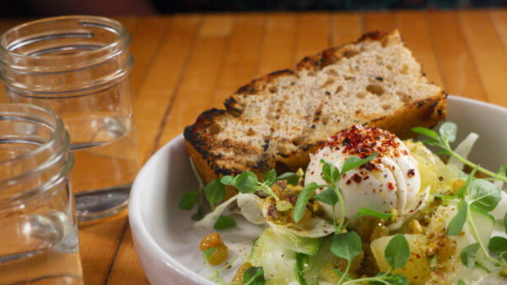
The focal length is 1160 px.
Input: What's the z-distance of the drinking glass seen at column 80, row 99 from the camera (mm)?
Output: 570 millimeters
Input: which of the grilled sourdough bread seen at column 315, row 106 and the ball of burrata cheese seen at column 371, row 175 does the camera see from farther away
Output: the grilled sourdough bread
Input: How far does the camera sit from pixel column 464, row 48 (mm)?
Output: 796 millimeters
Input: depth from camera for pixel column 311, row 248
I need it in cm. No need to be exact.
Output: 49 centimeters
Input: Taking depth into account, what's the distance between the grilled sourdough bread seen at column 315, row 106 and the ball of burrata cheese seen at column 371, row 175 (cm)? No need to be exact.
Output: 12 centimeters
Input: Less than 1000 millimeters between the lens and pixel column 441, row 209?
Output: yes
